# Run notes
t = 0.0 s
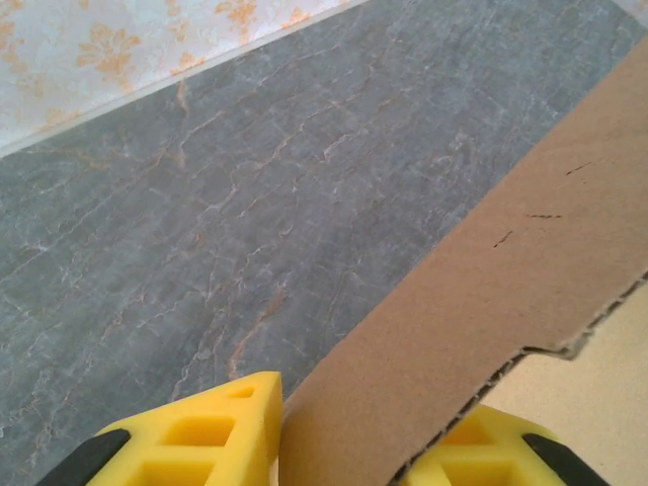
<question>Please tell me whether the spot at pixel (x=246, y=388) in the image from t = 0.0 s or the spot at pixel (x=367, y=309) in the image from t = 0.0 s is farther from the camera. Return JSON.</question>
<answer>{"answer": "spot at pixel (x=367, y=309) in the image from t = 0.0 s"}</answer>
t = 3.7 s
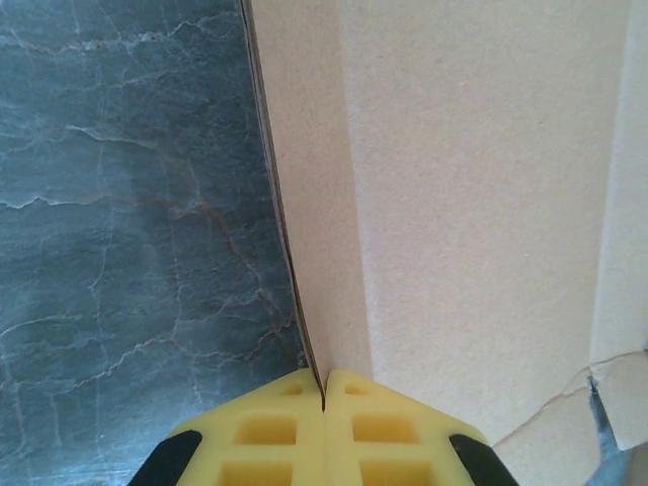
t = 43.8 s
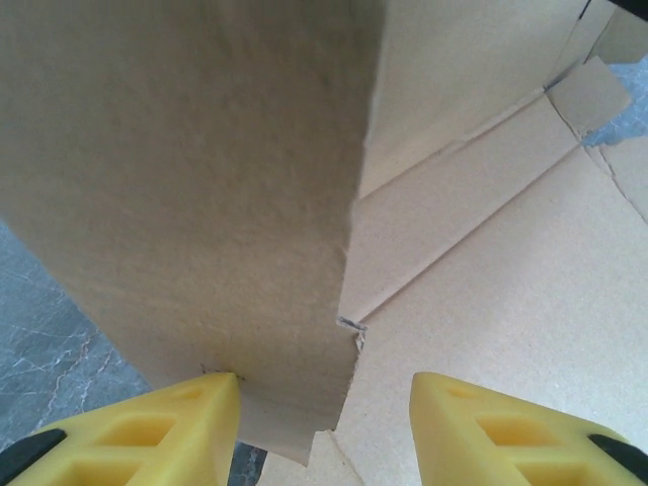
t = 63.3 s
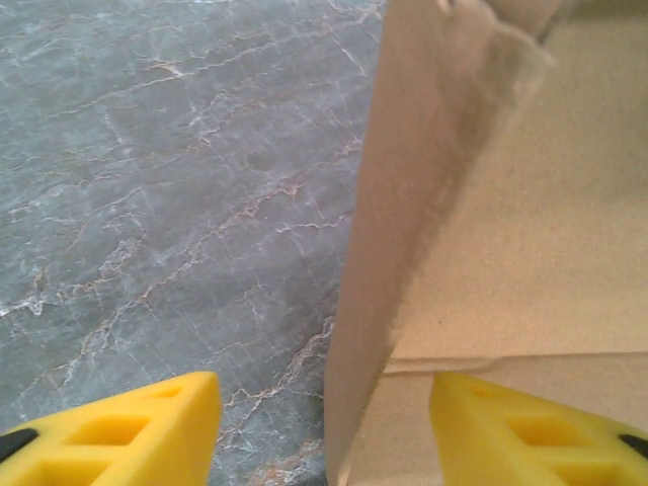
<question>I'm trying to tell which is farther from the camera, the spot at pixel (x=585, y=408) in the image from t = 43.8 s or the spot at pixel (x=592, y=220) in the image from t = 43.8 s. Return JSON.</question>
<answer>{"answer": "spot at pixel (x=592, y=220) in the image from t = 43.8 s"}</answer>
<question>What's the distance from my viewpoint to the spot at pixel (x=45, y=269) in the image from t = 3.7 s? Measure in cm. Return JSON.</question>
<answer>{"answer_cm": 10.7}</answer>
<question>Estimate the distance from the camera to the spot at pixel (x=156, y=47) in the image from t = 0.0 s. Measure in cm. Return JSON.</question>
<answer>{"answer_cm": 39.1}</answer>
